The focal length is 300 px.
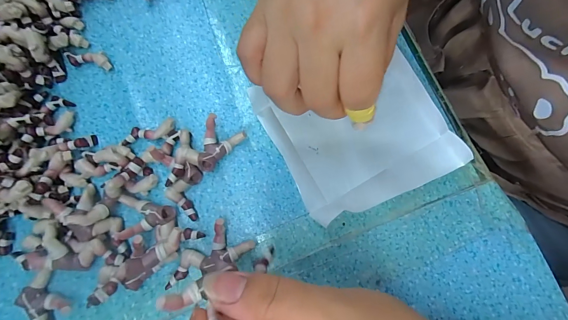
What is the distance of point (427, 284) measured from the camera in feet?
0.651

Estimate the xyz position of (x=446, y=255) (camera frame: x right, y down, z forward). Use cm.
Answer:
(10.9, 6.4, 20.1)

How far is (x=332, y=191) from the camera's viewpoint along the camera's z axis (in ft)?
0.682

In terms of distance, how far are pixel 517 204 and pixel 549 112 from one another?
14.8 cm

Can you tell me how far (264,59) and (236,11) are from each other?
0.099 m

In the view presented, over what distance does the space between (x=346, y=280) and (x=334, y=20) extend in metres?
0.156

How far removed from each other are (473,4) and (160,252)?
420 millimetres

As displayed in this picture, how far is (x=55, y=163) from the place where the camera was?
0.195 meters

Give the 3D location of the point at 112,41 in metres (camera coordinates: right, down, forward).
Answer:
(-0.132, -0.091, 0.230)

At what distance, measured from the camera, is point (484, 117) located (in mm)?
314

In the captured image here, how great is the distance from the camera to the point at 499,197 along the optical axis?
0.208m

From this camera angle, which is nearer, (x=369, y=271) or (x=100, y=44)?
(x=369, y=271)

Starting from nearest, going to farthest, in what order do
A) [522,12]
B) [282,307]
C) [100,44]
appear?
[282,307], [522,12], [100,44]

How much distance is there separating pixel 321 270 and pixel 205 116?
135 mm

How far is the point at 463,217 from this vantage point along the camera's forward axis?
206mm

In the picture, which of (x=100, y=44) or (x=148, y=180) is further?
(x=100, y=44)

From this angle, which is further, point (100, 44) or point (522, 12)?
point (100, 44)

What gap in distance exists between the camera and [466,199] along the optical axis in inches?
8.16

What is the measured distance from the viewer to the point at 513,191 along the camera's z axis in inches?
13.07

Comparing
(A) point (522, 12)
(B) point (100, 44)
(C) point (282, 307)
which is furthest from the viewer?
(B) point (100, 44)

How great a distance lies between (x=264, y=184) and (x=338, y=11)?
11.8cm

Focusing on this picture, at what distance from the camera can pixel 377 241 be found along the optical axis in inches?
7.94

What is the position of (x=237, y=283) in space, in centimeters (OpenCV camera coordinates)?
(-2.0, 5.2, 12.8)
